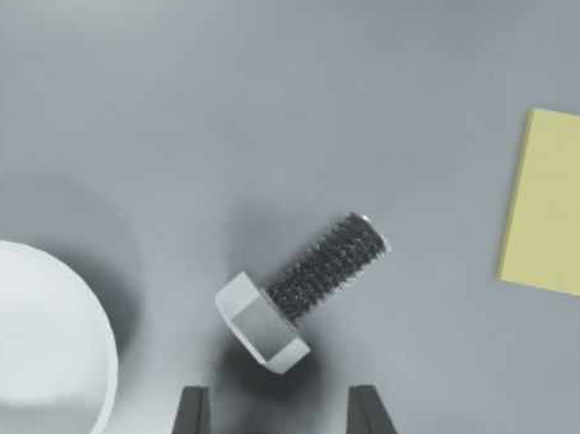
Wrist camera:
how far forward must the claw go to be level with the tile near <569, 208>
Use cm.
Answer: 7.0 cm.
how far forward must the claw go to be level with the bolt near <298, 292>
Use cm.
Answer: 4.4 cm.
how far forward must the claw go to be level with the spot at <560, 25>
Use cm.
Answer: 9.9 cm.
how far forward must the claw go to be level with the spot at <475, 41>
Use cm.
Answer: 9.8 cm.
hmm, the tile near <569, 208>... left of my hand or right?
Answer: Right.
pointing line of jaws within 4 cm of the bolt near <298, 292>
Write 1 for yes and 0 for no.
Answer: 1
